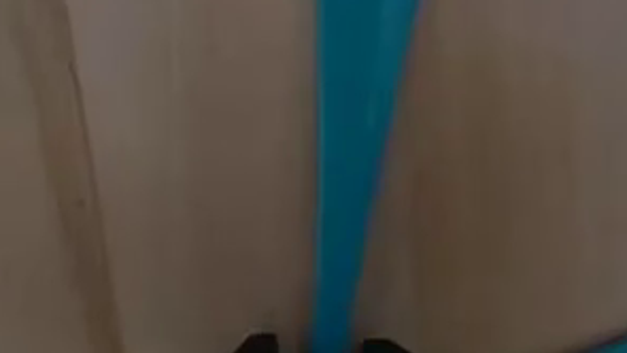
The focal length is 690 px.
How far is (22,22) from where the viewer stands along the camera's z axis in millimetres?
96

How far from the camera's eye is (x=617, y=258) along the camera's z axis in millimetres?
115

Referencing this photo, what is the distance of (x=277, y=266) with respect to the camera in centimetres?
10.6

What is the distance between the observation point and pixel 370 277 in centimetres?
10.8

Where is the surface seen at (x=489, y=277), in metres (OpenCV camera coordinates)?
(0.028, 0.016, 0.110)

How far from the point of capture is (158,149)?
0.332 ft

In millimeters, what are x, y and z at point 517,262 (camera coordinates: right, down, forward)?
(32, 14, 111)

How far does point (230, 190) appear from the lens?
0.339 ft

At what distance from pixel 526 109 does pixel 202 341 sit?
0.061 metres

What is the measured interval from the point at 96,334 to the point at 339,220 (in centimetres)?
4.2

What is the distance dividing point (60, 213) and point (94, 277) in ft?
0.036

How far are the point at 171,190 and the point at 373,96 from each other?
0.033 meters

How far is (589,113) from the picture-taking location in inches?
4.31

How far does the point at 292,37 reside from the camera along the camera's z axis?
101mm

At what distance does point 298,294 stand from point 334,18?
0.041 m

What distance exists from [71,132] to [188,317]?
33 mm

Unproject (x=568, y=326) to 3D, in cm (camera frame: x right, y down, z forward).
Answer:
(4.2, 2.5, 11.4)

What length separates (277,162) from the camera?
103 millimetres
